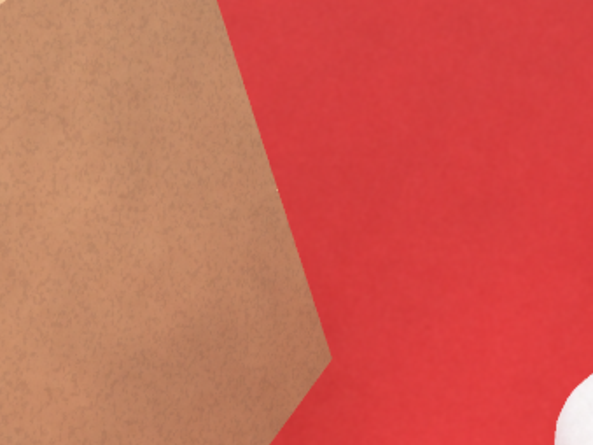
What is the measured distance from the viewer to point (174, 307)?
516 mm

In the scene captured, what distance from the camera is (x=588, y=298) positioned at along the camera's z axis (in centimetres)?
59.9

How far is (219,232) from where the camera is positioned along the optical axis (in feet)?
1.751

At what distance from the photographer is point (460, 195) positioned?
2.242 ft

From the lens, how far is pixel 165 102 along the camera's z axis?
50.0 cm

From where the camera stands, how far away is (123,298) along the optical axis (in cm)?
49.2

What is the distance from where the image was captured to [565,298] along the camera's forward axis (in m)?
0.603

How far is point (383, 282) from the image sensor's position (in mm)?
644
